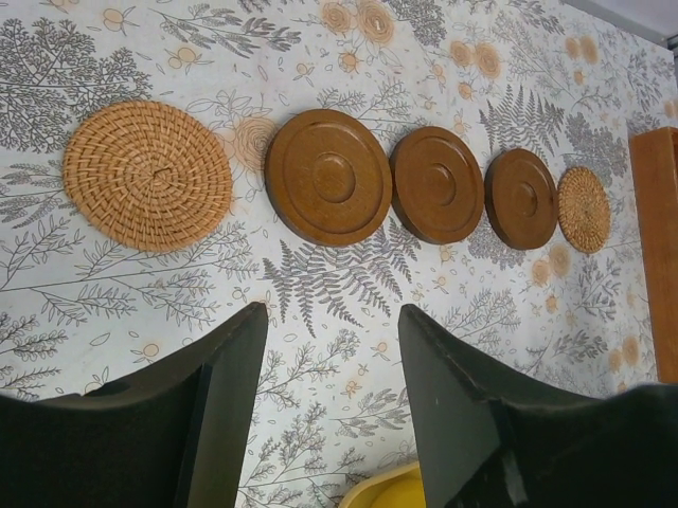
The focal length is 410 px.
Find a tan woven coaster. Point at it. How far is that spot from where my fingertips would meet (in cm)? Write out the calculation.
Where the fingertips would meet: pixel (331, 311), depth: about 14.9 cm
Tan woven coaster: pixel (146, 174), depth: about 26.0 cm
Ahead = object depth - fingertip depth = 26.0 - 14.9 = 11.1 cm
Right of the fingertips: about -12.0 cm
Down from the fingertips: about -7.3 cm
Straight-line distance = sqrt(ahead^2 + right^2 + down^2) = sqrt(11.1^2 + (-12.0)^2 + (-7.3)^2) = 17.9 cm
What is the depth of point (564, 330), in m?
0.466
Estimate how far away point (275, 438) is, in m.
0.292
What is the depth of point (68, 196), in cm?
23.9
